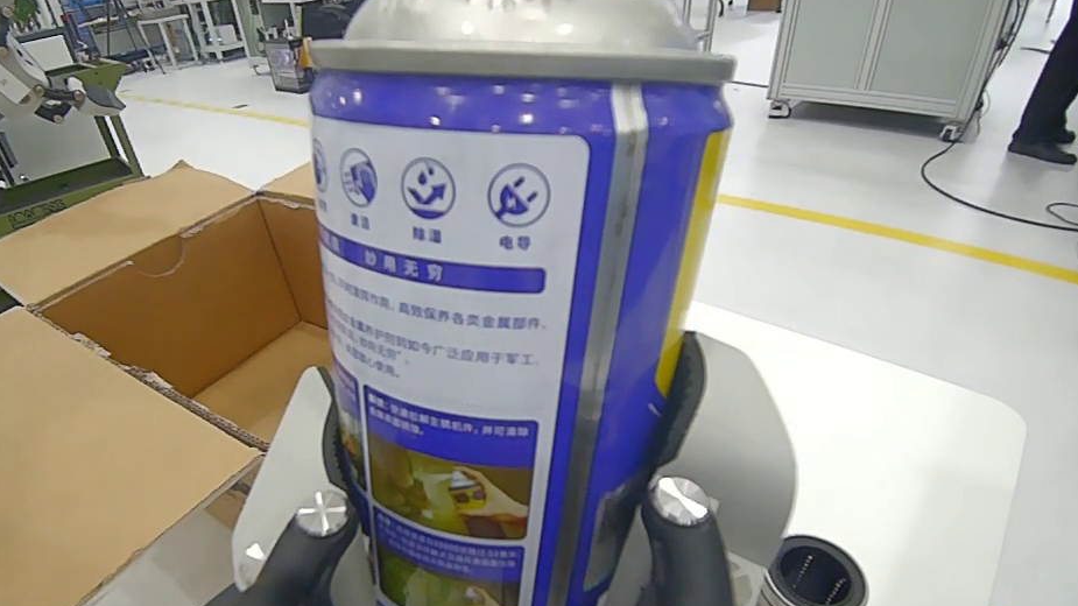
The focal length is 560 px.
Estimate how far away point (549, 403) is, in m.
0.082
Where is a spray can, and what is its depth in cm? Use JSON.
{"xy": [522, 125], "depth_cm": 6.4}
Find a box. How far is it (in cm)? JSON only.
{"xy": [56, 436], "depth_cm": 29.2}
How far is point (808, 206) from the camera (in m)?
2.179
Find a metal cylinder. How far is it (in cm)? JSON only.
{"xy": [802, 599], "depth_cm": 27.8}
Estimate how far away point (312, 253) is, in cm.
55.6
